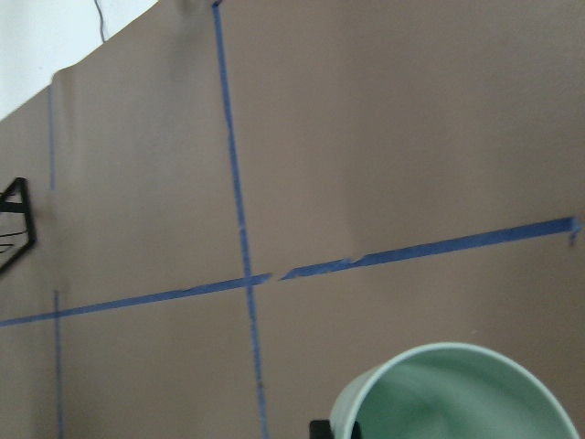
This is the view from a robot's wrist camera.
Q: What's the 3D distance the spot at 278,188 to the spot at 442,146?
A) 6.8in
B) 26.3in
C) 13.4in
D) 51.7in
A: A
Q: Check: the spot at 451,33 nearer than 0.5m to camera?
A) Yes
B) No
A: A
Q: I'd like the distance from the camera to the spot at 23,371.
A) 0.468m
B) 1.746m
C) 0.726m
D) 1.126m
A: C
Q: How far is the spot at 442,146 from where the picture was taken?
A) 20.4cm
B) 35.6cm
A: B
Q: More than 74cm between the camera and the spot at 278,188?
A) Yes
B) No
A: B
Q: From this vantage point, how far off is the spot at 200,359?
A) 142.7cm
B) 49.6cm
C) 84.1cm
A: B
